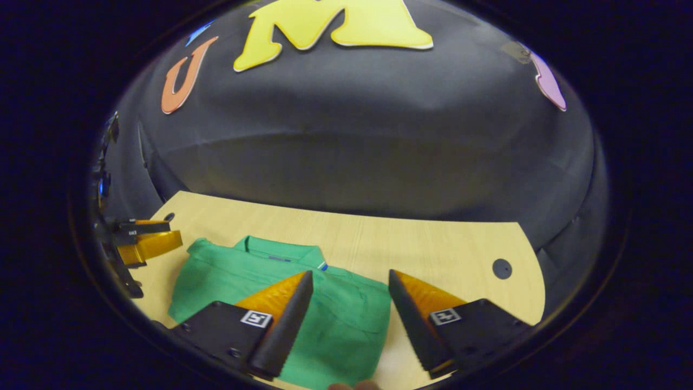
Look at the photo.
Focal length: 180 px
> Estimate the distance between the camera and the shirt at pixel (335,325). Report lengths in cm. Return JSON.
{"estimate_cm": 16.3}
> Which one is more distant from the lens: the point at (357,170) or the point at (347,288)? Return JSON.
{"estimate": "point at (357,170)"}
> closer one? the point at (461,306) / the point at (345,97)
Return JSON.
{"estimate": "point at (461,306)"}
